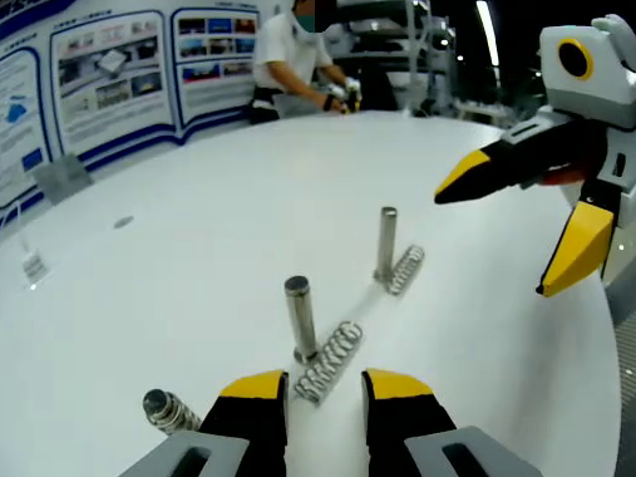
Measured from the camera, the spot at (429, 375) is 0.127 meters away.
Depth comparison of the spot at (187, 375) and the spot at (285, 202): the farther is the spot at (285, 202).
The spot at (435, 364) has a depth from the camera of 0.133 meters.
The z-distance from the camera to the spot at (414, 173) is 0.421 meters.
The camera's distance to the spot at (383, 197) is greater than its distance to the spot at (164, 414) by 0.273 meters.
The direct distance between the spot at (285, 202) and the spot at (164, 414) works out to 0.294 meters.
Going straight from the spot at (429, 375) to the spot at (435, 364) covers 0.009 meters.
